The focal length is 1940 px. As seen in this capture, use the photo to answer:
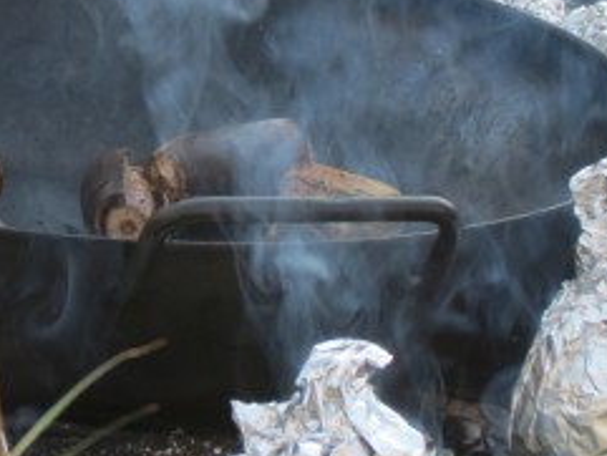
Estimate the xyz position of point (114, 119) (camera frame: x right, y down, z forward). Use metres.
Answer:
(-0.27, -0.15, 2.74)

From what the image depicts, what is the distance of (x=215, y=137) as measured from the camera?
2.35 m

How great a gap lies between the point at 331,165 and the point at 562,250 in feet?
1.96

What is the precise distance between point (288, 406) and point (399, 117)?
0.95 metres

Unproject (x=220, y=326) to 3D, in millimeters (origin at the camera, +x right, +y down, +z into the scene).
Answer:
(-83, 99, 1942)

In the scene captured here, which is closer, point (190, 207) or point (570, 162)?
point (190, 207)

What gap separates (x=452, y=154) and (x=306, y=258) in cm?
76

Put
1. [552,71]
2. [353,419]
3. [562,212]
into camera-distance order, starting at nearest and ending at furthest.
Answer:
[353,419], [562,212], [552,71]

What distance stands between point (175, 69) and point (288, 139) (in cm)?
46

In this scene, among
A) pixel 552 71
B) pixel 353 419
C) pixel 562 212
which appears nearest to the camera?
pixel 353 419

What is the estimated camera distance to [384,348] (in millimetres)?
1972

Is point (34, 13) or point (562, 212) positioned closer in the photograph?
point (562, 212)

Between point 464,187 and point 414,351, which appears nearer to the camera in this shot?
point 414,351

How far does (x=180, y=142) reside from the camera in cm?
240

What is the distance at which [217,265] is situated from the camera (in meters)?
1.86

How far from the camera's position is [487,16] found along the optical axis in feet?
8.45

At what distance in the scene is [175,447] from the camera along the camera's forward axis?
1968mm

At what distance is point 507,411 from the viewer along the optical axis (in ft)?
7.49

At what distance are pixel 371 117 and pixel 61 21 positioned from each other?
45 cm

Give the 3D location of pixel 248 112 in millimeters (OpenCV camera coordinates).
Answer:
(-79, -165, 2759)

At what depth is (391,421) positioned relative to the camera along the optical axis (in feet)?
5.82

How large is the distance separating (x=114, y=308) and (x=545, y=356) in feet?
1.57

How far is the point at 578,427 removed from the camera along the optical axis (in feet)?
6.58
